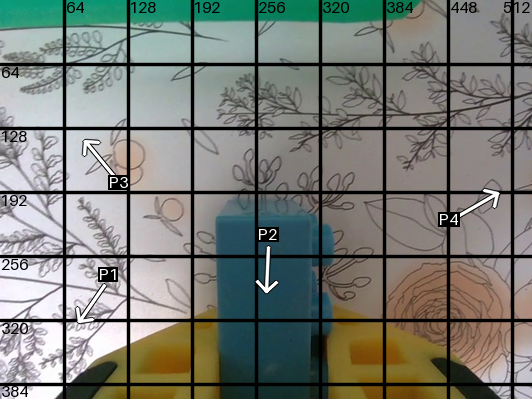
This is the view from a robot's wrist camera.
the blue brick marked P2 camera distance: 0.066 metres
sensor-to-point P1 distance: 0.100 metres
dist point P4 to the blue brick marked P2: 0.076 metres
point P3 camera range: 0.094 metres
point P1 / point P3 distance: 0.055 metres
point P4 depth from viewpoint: 0.094 metres
